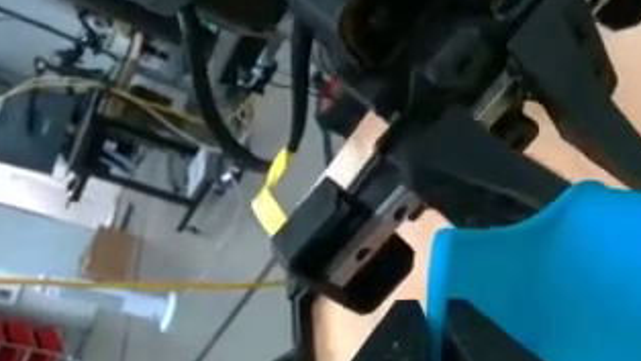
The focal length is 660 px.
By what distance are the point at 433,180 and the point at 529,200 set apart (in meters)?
0.032

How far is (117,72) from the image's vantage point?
4.512m

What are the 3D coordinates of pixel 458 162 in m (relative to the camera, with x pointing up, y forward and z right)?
(0.006, 0.203, 0.043)

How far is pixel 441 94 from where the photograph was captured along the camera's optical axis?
22.2cm

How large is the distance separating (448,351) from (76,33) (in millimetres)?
5004

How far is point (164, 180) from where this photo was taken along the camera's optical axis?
15.394 ft

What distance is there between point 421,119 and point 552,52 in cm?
4.7

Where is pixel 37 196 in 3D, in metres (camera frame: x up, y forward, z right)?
(-0.119, 4.674, -1.905)

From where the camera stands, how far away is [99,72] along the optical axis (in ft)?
14.898

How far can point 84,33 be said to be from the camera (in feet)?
15.039

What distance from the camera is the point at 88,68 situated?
15.009 ft

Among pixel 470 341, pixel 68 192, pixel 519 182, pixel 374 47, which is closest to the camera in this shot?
pixel 470 341

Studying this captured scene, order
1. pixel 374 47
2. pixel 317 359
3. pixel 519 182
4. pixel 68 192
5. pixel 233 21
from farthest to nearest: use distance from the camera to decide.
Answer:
pixel 68 192, pixel 317 359, pixel 233 21, pixel 374 47, pixel 519 182

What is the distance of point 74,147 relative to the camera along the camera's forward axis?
4196mm

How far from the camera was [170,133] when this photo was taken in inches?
178.77

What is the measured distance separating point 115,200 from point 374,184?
502.8cm

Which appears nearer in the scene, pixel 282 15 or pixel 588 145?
pixel 588 145

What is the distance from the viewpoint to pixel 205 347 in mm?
3837

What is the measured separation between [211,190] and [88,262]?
43.23 inches

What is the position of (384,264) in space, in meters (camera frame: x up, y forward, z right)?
(-0.032, 0.253, 0.025)

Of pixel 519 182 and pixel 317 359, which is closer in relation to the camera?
pixel 519 182

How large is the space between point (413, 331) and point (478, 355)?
11 millimetres

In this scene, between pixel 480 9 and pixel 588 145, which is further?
pixel 480 9
